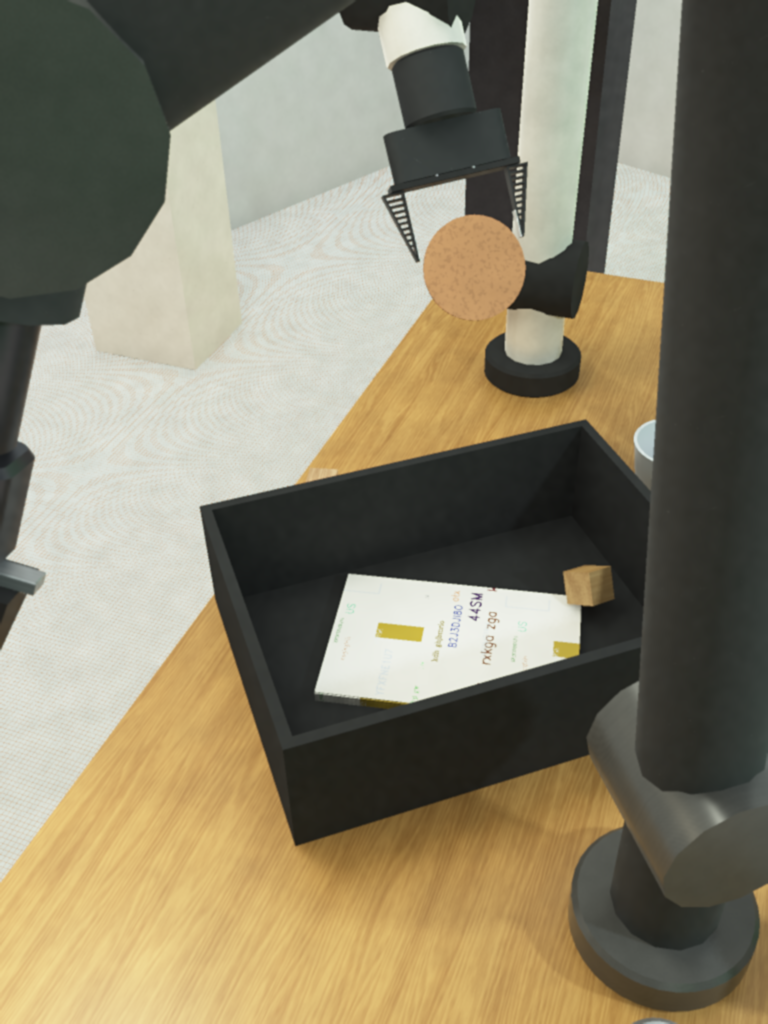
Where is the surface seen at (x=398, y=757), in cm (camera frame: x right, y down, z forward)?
(1.1, 18.8, 81.0)

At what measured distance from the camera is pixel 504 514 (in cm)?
110.7

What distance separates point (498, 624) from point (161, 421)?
79.84 inches

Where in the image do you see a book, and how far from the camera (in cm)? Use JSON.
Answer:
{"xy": [437, 639], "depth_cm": 98.8}

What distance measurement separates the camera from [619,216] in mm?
3839

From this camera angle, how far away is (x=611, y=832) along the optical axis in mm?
799

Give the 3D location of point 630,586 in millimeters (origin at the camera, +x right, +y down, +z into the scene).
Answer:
(244, 74, 1046)

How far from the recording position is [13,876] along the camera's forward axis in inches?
32.27

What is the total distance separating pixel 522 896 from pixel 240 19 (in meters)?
0.662

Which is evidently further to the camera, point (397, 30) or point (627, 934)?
point (397, 30)

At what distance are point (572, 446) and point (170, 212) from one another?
6.484 feet

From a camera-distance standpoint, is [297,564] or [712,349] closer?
[712,349]

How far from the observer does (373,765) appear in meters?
0.806

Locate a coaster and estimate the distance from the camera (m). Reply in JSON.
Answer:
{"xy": [474, 267], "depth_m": 0.959}

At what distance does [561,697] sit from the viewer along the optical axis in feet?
2.738

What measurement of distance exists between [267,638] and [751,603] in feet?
1.907

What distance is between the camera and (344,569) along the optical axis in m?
1.077

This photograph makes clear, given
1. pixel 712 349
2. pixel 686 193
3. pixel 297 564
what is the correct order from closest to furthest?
pixel 686 193, pixel 712 349, pixel 297 564

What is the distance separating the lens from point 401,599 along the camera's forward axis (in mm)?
1031
